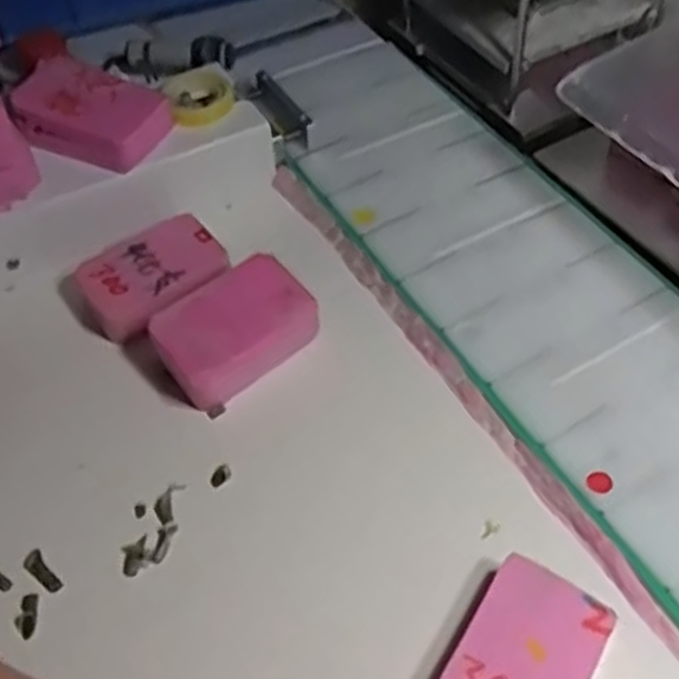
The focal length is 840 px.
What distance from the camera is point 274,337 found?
392 millimetres

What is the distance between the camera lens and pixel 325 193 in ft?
1.573

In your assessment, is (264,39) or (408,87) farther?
(264,39)

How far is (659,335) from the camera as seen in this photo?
0.403 meters

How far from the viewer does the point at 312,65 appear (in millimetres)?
563

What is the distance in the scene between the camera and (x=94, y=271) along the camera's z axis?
1.415ft

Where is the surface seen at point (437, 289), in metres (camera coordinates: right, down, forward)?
(0.051, -0.026, 0.428)

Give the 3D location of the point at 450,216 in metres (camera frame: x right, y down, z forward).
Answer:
(0.062, -0.068, 0.458)

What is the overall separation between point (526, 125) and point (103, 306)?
0.923ft

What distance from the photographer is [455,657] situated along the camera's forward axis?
12.06 inches

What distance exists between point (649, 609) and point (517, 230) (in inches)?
8.06

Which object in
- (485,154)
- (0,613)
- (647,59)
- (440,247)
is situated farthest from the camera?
(485,154)

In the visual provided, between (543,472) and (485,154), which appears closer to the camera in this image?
(543,472)

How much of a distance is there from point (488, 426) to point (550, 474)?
3.7cm

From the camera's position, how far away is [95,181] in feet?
1.448

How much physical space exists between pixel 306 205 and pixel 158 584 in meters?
0.222

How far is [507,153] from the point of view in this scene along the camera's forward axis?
0.498m

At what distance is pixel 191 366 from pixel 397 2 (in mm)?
347

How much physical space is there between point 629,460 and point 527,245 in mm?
132

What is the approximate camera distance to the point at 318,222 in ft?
1.541

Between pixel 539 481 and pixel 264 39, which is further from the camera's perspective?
pixel 264 39

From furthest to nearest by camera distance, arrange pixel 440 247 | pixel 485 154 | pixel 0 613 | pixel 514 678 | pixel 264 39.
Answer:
1. pixel 264 39
2. pixel 485 154
3. pixel 440 247
4. pixel 0 613
5. pixel 514 678

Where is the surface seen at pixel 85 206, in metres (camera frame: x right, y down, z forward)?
(-0.131, -0.070, 0.443)
